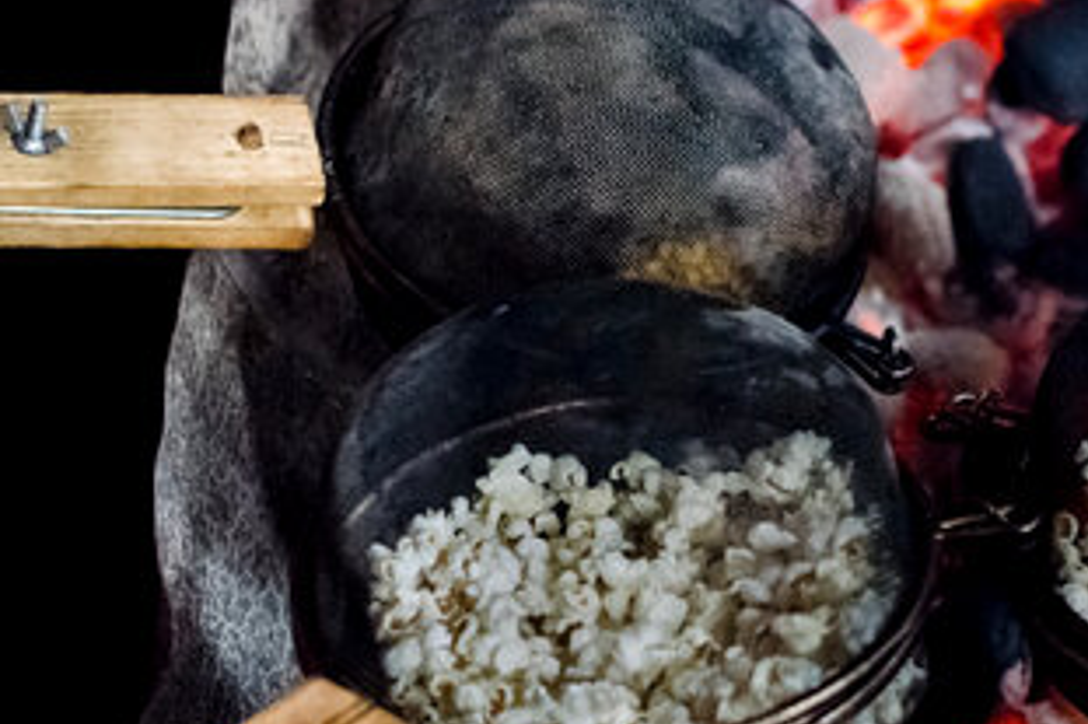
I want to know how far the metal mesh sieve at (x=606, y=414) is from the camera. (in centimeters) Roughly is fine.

approximately 107 centimeters

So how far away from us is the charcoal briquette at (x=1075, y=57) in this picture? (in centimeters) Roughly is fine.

approximately 124 centimeters

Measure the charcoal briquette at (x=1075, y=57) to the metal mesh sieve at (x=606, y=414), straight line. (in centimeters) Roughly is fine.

approximately 28 centimeters

